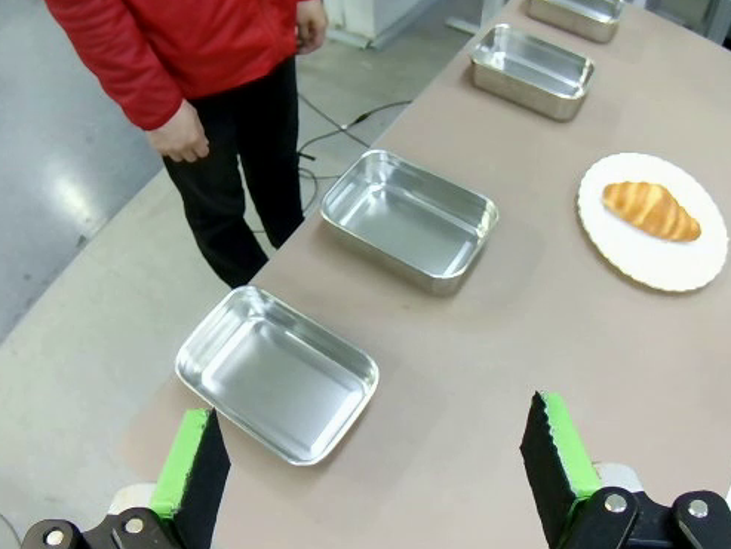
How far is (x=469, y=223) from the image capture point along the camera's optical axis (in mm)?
626

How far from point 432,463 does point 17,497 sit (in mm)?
1479

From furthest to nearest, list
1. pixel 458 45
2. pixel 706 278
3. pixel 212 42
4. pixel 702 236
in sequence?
1. pixel 458 45
2. pixel 212 42
3. pixel 702 236
4. pixel 706 278

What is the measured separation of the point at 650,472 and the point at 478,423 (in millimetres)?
199

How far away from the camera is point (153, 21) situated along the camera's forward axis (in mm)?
672

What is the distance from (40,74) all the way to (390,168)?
8.888ft

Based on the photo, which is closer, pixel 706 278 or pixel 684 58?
pixel 706 278

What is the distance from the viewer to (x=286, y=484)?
0.498 meters

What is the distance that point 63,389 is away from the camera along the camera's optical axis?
1505 millimetres

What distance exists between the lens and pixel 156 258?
69.00 inches

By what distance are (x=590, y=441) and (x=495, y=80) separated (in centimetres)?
52.3

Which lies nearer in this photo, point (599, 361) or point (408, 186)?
point (599, 361)

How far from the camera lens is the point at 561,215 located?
66.0cm

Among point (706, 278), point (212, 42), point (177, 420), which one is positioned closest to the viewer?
point (177, 420)

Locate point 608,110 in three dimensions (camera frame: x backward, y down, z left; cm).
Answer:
(-76.5, -25.6, -38.6)

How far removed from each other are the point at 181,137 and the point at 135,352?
102.6cm

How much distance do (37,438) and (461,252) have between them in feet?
4.892

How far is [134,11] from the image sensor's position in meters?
0.651

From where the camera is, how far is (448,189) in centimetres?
62.3

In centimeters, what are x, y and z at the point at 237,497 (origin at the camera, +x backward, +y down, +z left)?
(-49.1, 22.1, 12.4)

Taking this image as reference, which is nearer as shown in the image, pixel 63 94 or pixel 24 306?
pixel 24 306

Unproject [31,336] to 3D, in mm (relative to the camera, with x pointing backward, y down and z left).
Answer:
(-1608, 215, 1152)

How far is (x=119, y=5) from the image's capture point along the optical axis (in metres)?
0.593
